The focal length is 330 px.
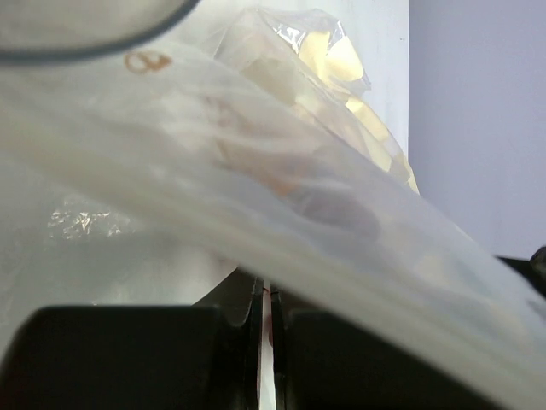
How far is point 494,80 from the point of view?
1.689 ft

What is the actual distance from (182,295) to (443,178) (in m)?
0.54

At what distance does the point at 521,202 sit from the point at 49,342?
629 mm

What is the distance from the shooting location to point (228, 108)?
0.19 metres

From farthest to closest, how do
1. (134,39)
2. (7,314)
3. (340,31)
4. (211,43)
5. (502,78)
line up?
(502,78)
(340,31)
(211,43)
(134,39)
(7,314)

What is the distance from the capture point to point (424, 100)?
574 millimetres

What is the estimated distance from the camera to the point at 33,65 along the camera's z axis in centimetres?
12.3

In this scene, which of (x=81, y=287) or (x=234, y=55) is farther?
(x=234, y=55)

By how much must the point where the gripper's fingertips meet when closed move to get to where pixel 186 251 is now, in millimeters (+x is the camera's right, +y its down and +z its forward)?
(-42, 2, 15)

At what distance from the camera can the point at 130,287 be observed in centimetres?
14.0

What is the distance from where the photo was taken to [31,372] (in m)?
0.03

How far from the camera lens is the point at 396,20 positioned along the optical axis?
44.0cm

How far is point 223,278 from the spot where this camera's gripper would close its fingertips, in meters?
0.05

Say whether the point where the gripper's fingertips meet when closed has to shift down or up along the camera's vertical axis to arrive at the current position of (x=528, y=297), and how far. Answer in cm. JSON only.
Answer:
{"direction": "down", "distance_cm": 4.1}

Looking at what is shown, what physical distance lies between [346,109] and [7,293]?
0.939ft

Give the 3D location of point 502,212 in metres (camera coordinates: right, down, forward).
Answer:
(0.365, 0.007, 0.526)

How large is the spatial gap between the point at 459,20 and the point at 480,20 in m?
0.03

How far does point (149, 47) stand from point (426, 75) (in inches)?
21.53

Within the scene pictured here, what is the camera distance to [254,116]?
0.20m

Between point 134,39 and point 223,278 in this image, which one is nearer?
point 134,39

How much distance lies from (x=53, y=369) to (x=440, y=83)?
64.8 cm

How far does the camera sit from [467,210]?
553 millimetres

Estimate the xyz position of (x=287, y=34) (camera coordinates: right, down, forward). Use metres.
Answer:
(0.009, -0.121, 0.231)

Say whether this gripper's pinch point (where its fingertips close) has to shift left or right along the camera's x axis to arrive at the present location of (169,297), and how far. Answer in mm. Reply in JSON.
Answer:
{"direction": "left", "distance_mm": 48}

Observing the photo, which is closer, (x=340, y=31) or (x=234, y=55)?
(x=234, y=55)

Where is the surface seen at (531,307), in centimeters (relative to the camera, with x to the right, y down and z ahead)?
(17.0, 6.6, 21.6)

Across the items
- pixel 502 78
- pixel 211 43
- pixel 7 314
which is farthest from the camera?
pixel 502 78
